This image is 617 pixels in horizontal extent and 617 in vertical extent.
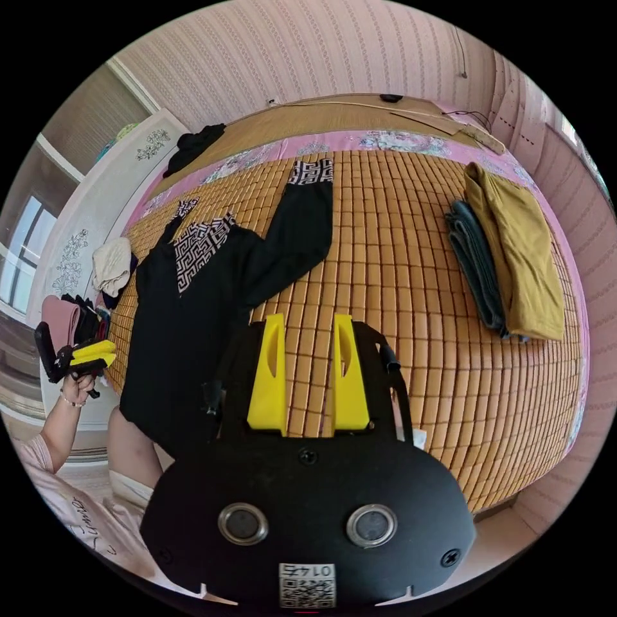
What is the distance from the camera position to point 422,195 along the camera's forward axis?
307mm

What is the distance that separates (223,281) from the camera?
355 mm

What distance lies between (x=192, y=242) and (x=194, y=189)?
0.395 meters

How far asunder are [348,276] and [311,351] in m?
0.141

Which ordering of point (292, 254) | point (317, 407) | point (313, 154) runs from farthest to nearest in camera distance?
point (313, 154), point (292, 254), point (317, 407)

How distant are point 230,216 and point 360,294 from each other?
39.1cm

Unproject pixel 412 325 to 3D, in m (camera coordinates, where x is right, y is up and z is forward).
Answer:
(0.165, -0.017, 0.251)

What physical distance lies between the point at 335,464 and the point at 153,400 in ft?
1.680

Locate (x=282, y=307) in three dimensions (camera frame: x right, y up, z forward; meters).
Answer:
(-0.042, 0.012, 0.308)

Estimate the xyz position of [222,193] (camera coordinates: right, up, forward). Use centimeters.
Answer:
(-28.2, 40.3, 48.3)

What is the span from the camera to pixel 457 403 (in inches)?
7.86

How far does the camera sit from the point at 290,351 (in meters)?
0.284

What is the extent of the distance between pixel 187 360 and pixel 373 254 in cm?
42.4

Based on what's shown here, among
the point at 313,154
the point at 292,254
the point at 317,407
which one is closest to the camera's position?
the point at 317,407

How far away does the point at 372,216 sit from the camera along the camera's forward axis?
0.320 metres

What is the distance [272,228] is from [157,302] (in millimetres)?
372

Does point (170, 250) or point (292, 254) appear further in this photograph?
point (170, 250)

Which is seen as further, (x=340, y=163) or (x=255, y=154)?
(x=255, y=154)

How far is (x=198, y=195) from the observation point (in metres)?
0.532

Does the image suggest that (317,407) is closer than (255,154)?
Yes

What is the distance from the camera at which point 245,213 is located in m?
0.409

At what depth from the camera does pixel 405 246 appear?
287 mm

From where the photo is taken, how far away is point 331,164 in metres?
0.389
